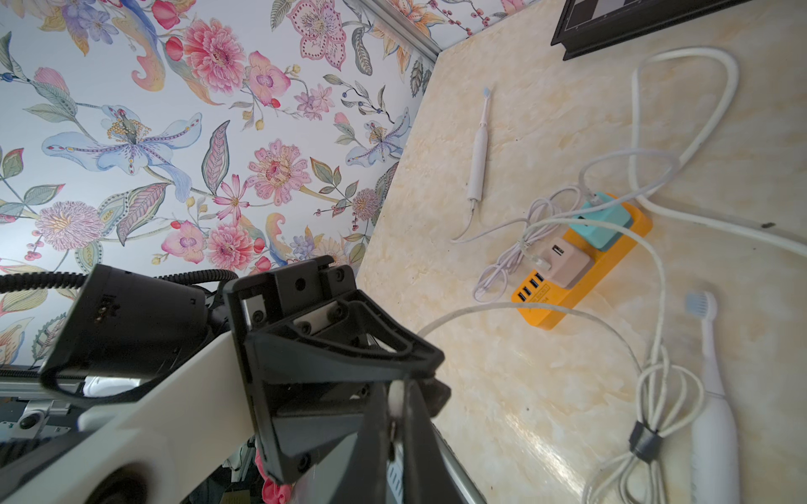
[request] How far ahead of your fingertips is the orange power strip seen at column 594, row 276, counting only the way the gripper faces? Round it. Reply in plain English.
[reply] 19 centimeters more.
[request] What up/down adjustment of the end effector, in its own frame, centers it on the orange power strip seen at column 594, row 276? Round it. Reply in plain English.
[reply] It's 8 centimeters down.
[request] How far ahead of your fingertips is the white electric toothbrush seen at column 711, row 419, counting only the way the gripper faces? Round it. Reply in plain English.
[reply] 7 centimeters more.
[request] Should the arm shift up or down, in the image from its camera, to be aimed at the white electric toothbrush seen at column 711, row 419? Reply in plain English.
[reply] The gripper should go down.
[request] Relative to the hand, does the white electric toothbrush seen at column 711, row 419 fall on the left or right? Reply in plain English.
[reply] Right, no doubt.
